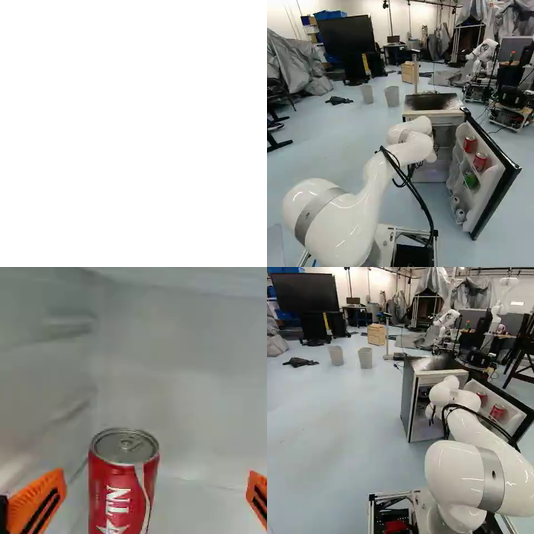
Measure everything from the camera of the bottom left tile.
How far does the camera sit from the point at [206, 363]? Use m. A rough figure will do. Around 0.27 m.
Please compare the red cylindrical can seen at [123, 500] and the point at [175, 335] and say which is nearer to the camera. The red cylindrical can seen at [123, 500].
The point at [249, 450] or the point at [180, 512]: which one is nearer the camera? The point at [249, 450].
Please tell me the depth of the point at [235, 437] as seen from the camera. Use m. A rough figure will do. Around 0.28 m.
How far into the scene is the point at [73, 527], counting from the camera? Use m. A rough figure will do. Around 0.31 m.
Find the real distance, not the image one, between the red cylindrical can seen at [123, 500] and the point at [249, 450]. Use m. A rough figure will do. Around 0.19 m.
Looking at this photo, what's the depth of the point at [21, 305]? Use m. A rough figure will do. Around 0.17 m.
